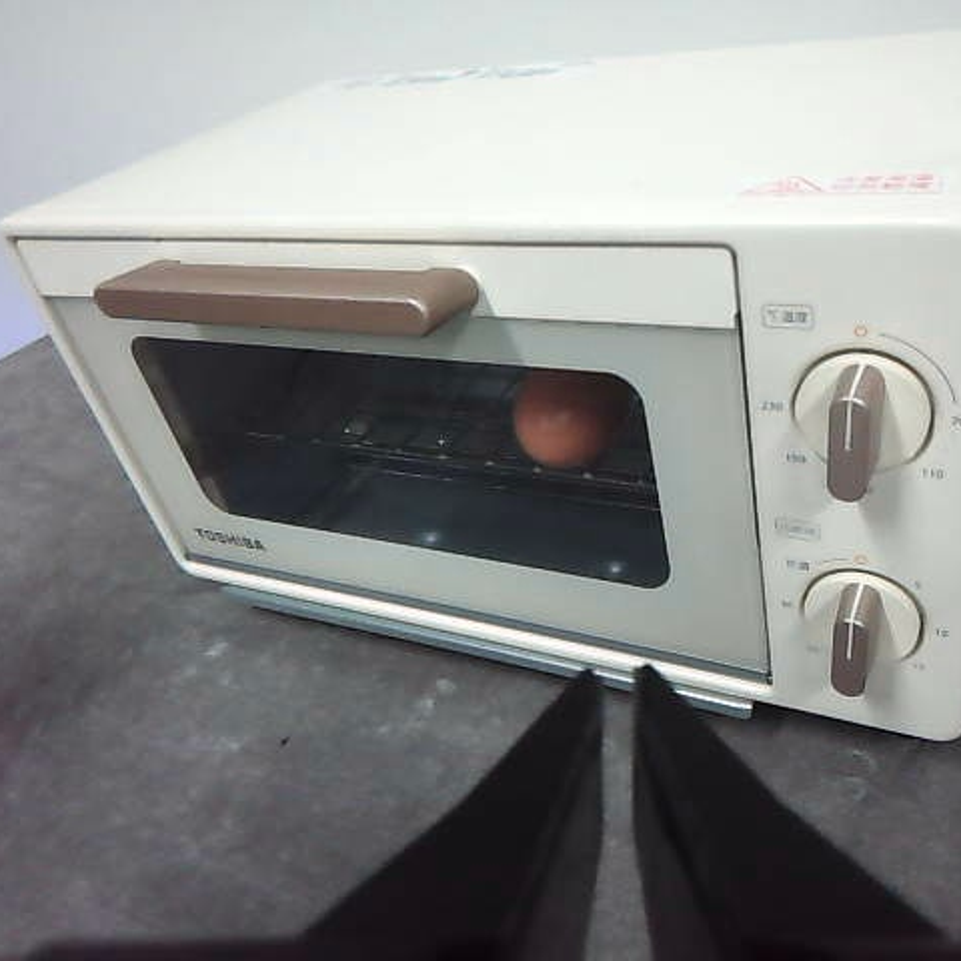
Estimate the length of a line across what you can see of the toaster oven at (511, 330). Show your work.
Actual size ≈ 26.8 cm
Edges: (485, 656), (533, 67)
Size in pixels = √((533 − 485)² + (656 − 67)²) = 591 px
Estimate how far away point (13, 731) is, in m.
0.409
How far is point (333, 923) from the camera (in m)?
0.068
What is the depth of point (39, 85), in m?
0.827
